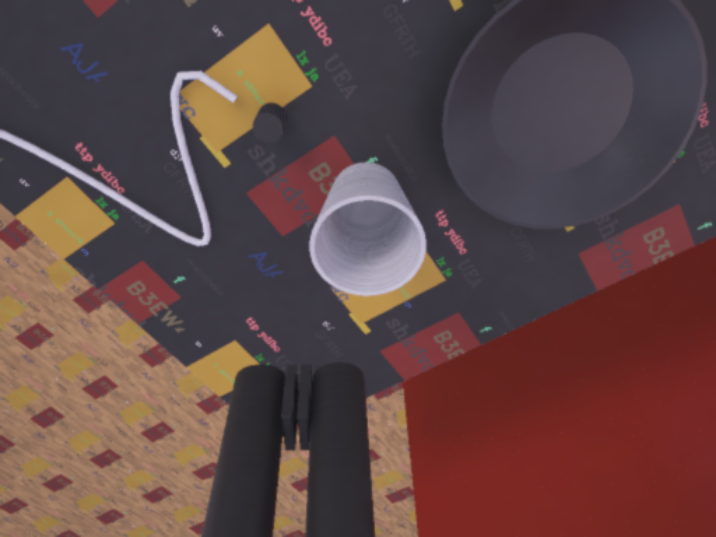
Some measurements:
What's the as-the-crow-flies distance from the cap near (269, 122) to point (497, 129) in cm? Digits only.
15.8
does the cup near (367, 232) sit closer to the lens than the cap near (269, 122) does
No
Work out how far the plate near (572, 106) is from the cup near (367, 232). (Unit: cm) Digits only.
16.8
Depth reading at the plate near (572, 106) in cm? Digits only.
37.0
